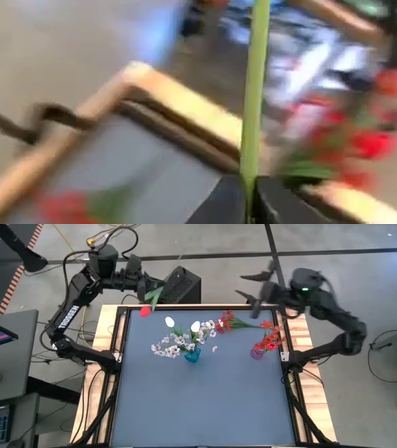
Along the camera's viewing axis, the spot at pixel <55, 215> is 61.6 cm out.
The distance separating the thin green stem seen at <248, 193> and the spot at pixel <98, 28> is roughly 265.7 cm.
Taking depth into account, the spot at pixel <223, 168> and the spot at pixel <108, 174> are 22.8 cm apart.
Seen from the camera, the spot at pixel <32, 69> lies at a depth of 212.3 cm.
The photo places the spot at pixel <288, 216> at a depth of 8.1 cm.
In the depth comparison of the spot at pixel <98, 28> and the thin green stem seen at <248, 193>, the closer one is the thin green stem seen at <248, 193>.
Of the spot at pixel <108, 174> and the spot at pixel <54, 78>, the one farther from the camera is the spot at pixel <54, 78>.
